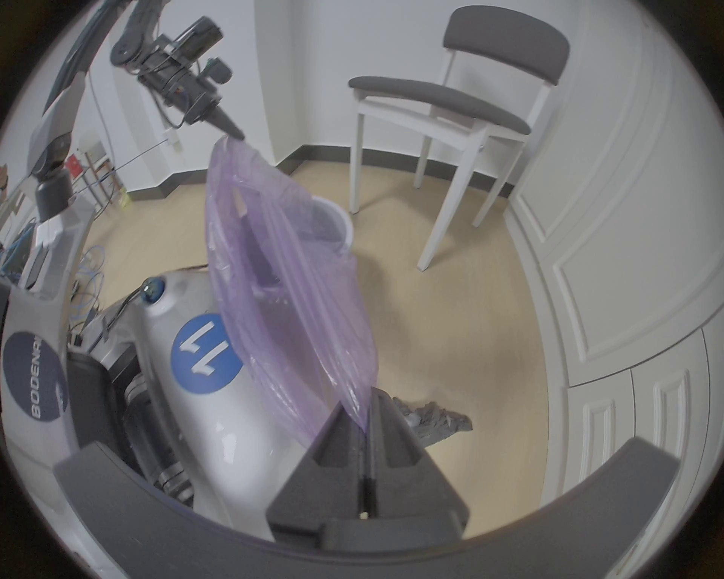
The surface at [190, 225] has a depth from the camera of 25.3in.
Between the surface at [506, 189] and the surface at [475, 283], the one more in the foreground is the surface at [475, 283].
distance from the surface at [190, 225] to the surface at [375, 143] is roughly 37.0in
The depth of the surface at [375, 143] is 32.8in.
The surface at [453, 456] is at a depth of 12.5in.
